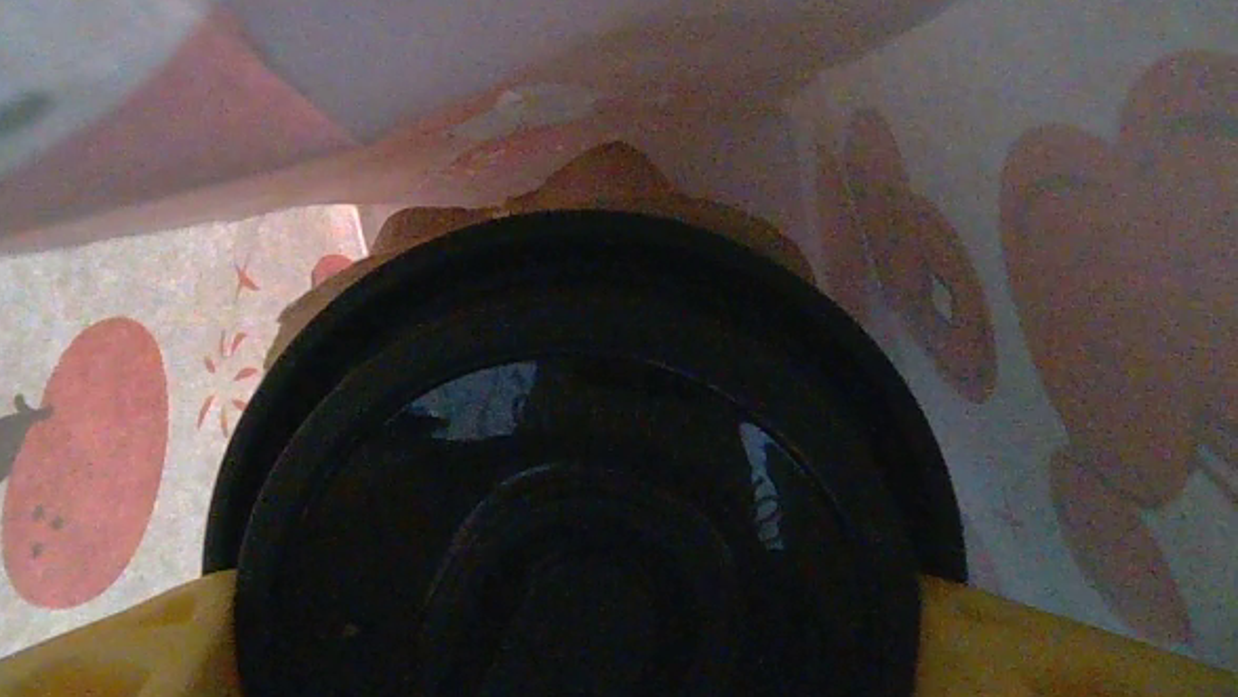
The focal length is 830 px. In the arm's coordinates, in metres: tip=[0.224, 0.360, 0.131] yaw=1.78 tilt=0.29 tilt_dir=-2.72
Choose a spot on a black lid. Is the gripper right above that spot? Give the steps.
Black lid: at (598, 504)
Spot straight below the gripper: (579, 624)
Error right in the image ≈ 0.002 m
Error up in the image ≈ 0.020 m
Image right, in the arm's axes = (cos(yaw), sin(yaw)) = (cos(1.78), sin(1.78)) = (-0.208, 0.978)
Image up, in the arm's axes = (-sin(yaw), cos(yaw)) = (-0.978, -0.208)
Move = error right · image right + error up · image up = 0.002 · (-0.208, 0.978) + 0.020 · (-0.978, -0.208) = (-0.020, -0.002) m
Goal = tip + move = (0.224, 0.360) + (-0.020, -0.002) = (0.204, 0.358) m
Distance to move = √((-0.020)² + (-0.002)²) = 0.02010 m
Lined up (within 0.02 m)? 0.02010 ≥ 0.02, so no
